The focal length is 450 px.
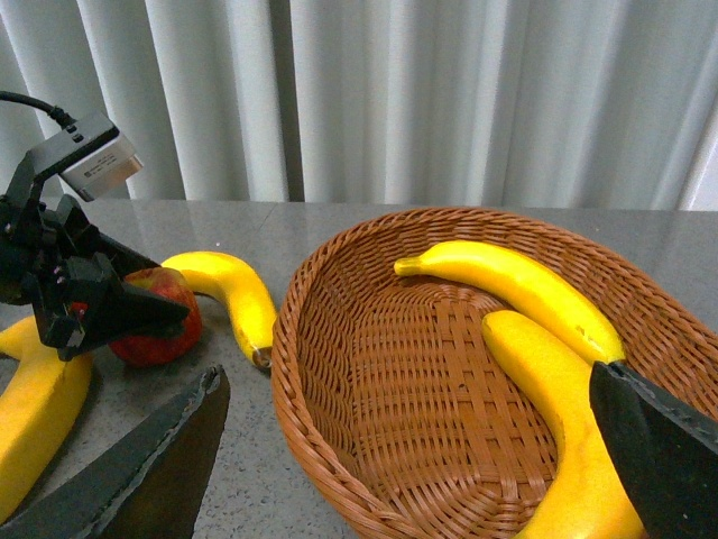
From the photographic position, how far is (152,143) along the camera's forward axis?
24.57 inches

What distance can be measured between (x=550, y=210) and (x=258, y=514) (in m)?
0.539

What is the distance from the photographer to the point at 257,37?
0.528 metres

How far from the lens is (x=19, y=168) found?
0.832 ft

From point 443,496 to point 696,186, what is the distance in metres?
0.584

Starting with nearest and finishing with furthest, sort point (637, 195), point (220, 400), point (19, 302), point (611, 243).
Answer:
point (220, 400) → point (19, 302) → point (611, 243) → point (637, 195)

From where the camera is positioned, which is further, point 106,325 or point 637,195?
point 637,195

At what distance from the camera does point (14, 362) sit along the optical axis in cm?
33.5

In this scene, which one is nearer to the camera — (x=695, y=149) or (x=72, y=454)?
(x=72, y=454)

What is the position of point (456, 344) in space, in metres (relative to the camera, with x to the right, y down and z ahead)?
(0.072, 0.052, 0.336)

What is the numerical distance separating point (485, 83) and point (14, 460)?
0.576 m

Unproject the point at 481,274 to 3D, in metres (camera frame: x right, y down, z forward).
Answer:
(0.102, 0.000, 0.375)

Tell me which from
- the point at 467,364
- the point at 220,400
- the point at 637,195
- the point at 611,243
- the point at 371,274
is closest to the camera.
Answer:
the point at 220,400

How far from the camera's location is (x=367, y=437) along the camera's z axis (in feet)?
0.860

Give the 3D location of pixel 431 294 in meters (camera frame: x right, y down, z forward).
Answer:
(0.062, 0.017, 0.392)

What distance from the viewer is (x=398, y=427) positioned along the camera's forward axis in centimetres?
26.9

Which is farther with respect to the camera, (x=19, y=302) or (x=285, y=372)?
(x=19, y=302)

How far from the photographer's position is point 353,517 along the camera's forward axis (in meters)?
0.167

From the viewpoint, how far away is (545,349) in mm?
283

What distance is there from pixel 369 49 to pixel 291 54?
0.321ft

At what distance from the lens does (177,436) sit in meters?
0.076

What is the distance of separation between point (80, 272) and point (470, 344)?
0.857ft

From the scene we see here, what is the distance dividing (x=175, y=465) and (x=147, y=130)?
25.32 inches
